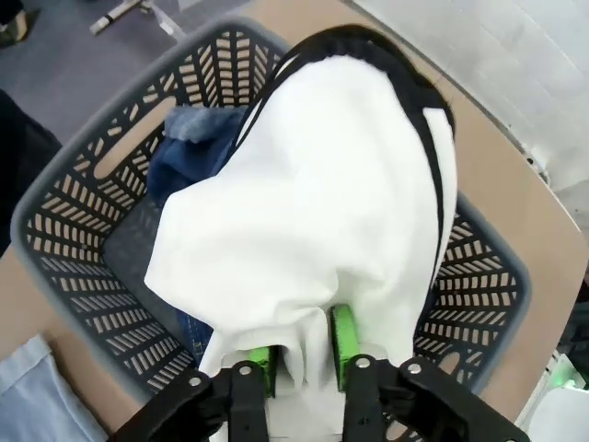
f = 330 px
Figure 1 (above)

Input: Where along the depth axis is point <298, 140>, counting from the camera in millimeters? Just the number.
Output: 126
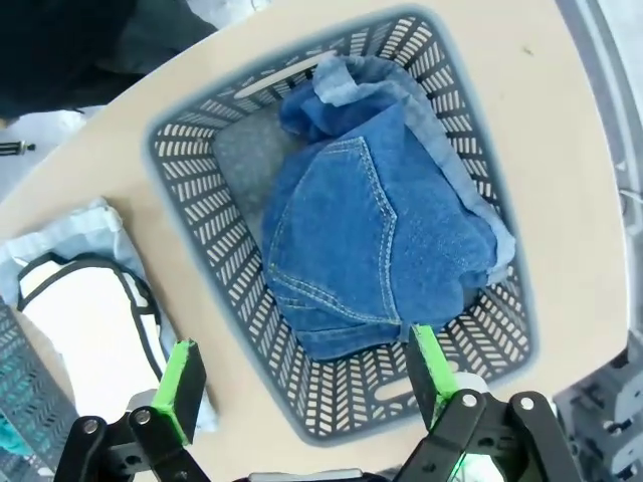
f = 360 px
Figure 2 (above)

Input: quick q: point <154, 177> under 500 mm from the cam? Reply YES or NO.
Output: YES.
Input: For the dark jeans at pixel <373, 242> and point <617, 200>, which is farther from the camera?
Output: point <617, 200>
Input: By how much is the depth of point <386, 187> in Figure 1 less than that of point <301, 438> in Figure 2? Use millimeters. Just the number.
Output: 173
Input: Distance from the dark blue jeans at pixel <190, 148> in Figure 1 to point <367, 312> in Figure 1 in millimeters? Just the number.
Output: 166
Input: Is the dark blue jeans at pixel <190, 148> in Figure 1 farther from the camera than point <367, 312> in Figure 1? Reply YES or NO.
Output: YES.
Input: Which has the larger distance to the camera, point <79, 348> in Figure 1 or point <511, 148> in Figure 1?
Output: point <511, 148> in Figure 1
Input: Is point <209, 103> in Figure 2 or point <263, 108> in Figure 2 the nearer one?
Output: point <209, 103> in Figure 2
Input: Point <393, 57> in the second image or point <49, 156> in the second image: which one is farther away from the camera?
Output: point <49, 156> in the second image
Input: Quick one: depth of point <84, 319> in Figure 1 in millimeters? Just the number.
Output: 165
